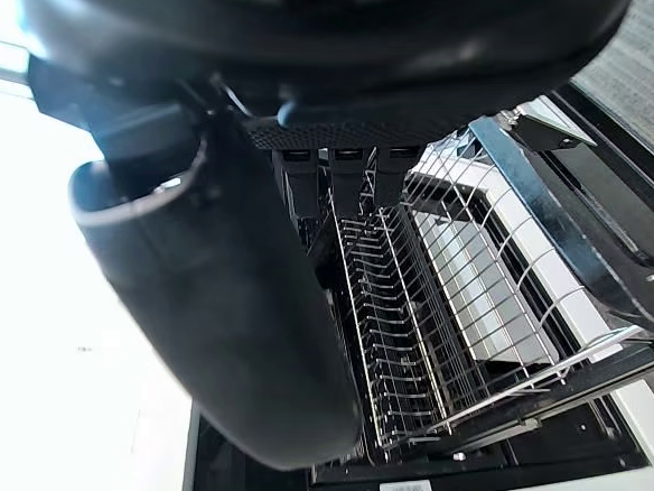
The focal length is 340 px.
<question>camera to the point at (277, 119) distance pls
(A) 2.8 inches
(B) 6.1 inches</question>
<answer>(A)</answer>
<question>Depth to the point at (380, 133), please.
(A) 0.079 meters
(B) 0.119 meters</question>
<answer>(A)</answer>
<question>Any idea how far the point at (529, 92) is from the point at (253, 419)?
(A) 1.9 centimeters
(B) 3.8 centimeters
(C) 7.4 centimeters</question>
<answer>(C)</answer>
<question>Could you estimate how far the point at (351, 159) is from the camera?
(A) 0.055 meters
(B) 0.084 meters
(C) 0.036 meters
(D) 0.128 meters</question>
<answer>(D)</answer>
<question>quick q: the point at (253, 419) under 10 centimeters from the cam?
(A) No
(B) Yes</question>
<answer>(B)</answer>
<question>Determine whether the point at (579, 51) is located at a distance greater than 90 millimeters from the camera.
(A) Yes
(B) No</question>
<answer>(B)</answer>
